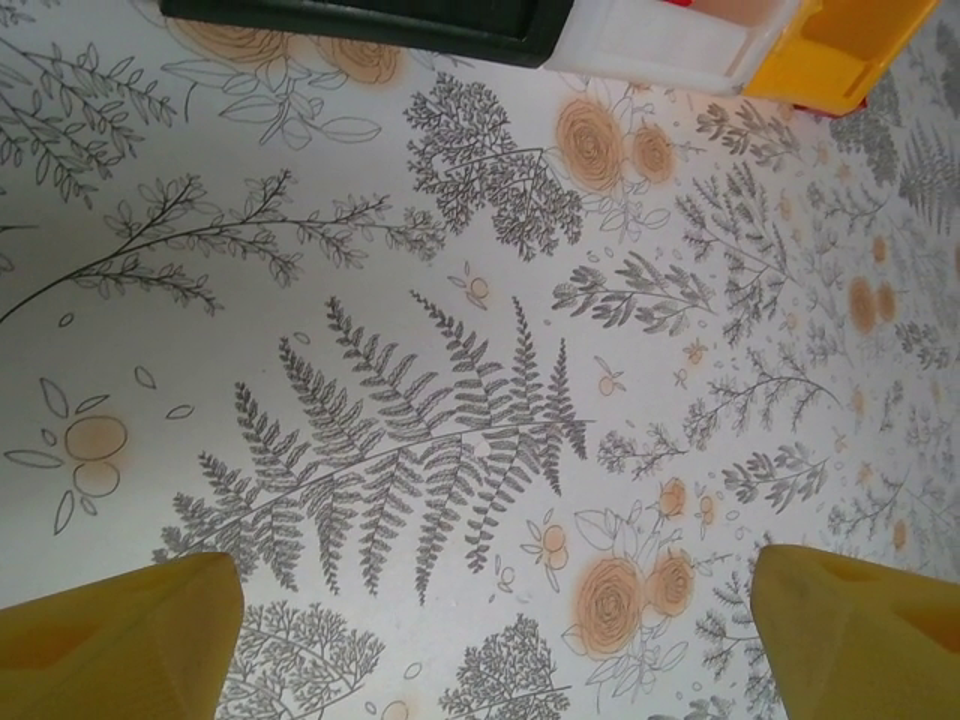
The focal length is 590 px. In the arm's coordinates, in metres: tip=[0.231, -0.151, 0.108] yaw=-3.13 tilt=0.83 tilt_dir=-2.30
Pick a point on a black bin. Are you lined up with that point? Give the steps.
Black bin: pixel (377, 23)
Going straight down, the gripper lands at: (301, 512)
Offset right in the picture ≈ 0.006 m
Offset up in the picture ≈ 0.136 m
Picture right, in the arm's axes = (cos(yaw), sin(yaw)) = (cos(-3.13), sin(-3.13)) = (-1.000, -0.012)
Picture up, in the arm's axes = (-sin(yaw), cos(yaw)) = (0.012, -1.000)
Move = offset right * picture right + offset up * picture up = 0.006 * (-1.000, -0.012) + 0.136 * (0.012, -1.000) = (-0.004, -0.136) m
New position = tip + move = (0.231, -0.151) + (-0.004, -0.136) = (0.227, -0.287) m
Distance to move = sqrt((-0.004)^2 + (-0.136)^2) = 0.136 m
Lined up (within 0.02 m)? 0.136 >= 0.02, so no
